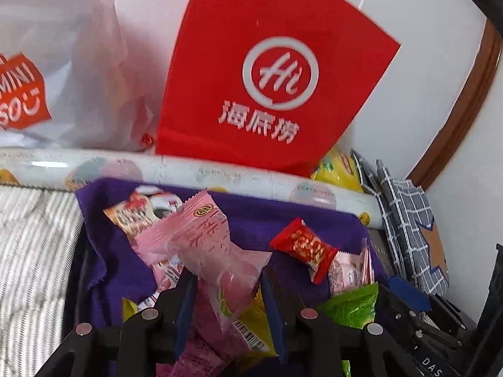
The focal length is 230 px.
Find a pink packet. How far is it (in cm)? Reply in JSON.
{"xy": [195, 233], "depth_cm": 10.6}
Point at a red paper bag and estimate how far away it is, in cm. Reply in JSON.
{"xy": [276, 63], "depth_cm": 18.8}
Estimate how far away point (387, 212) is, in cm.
32.6
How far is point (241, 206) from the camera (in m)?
0.234
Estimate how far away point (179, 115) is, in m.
0.229
